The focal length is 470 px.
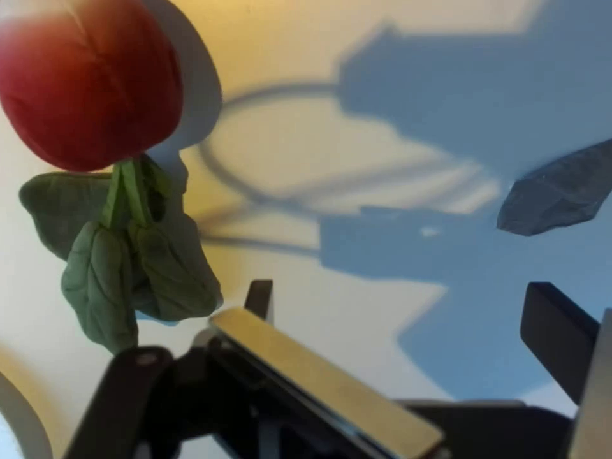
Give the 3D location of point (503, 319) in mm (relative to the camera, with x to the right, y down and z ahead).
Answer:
(118, 54, 278)

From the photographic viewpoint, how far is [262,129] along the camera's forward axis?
0.784 ft

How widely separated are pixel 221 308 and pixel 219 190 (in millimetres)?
79

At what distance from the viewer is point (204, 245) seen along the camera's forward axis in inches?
10.77

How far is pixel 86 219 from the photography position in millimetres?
257

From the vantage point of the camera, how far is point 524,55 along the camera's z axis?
21.2 centimetres

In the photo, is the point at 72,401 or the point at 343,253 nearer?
the point at 343,253

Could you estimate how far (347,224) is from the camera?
0.849 ft

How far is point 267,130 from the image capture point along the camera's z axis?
239 mm

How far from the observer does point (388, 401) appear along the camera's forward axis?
0.276 ft

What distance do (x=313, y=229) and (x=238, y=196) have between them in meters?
0.05

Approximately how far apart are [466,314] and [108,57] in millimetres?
229

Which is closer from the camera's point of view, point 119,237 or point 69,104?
point 69,104

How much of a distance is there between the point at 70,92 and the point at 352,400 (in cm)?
14.6

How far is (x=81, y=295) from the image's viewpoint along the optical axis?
252 millimetres

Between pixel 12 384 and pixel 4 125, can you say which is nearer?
pixel 4 125

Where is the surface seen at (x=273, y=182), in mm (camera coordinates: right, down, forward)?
(-17, -25, 252)
